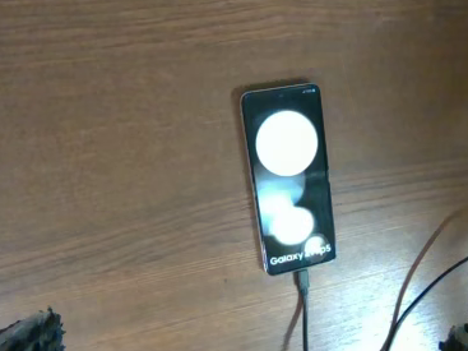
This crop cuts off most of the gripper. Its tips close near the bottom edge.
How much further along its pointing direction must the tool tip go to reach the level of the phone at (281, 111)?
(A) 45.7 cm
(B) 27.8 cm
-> B
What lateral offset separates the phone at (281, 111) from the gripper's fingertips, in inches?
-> right 0.7 in
